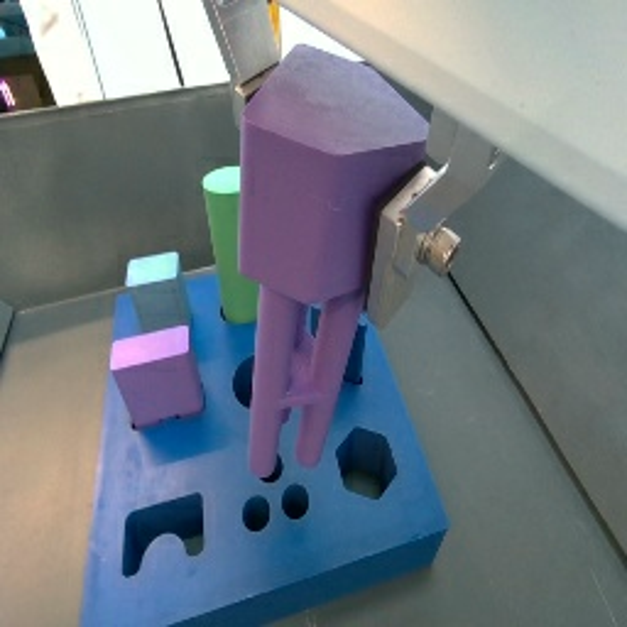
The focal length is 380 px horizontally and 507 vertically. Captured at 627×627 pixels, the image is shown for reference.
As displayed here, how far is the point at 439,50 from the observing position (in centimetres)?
7.2

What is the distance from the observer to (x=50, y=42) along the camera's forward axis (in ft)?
1.245

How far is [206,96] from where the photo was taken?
0.398m

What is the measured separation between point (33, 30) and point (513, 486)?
0.545 m

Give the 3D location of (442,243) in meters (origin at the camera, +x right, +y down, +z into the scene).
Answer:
(0.037, -0.014, 0.105)

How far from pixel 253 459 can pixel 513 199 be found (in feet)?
1.191

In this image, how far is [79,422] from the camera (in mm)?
348

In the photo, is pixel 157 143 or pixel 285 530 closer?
pixel 285 530

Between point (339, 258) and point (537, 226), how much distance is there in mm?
346

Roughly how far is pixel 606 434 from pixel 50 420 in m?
0.478

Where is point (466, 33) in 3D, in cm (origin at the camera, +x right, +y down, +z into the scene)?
(2.9, -3.8, 6.8)

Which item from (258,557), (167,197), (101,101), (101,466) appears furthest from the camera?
(167,197)

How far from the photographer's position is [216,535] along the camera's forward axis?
24.5 cm

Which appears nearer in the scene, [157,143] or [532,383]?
[532,383]

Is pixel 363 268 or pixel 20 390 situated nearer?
pixel 363 268

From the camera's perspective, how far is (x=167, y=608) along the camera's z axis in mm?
222

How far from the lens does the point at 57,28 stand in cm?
37.4

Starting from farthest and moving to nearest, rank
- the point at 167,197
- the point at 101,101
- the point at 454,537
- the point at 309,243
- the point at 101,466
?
the point at 167,197 > the point at 101,101 > the point at 454,537 > the point at 101,466 > the point at 309,243

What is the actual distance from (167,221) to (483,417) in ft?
1.196

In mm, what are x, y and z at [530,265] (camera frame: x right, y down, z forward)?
(224, -36, 380)

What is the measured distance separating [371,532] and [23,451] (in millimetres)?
303

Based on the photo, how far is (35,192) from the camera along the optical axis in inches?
15.30

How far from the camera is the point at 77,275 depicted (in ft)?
1.409
